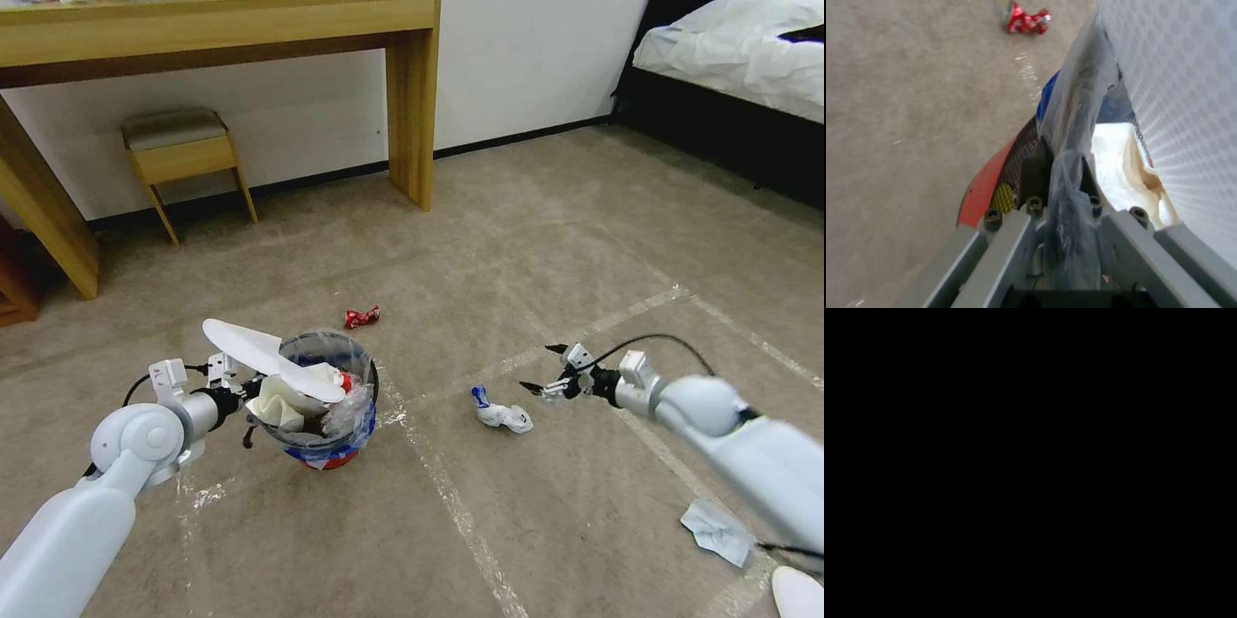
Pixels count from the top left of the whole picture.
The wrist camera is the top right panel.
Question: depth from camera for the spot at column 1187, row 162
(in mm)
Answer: 98 millimeters

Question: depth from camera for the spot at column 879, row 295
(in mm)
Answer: 303 millimeters

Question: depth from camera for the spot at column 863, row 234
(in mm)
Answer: 314 millimeters

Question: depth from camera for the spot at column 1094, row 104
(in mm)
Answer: 113 millimeters

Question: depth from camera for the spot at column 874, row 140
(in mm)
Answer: 355 millimeters

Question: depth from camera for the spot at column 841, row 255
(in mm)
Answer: 297 millimeters

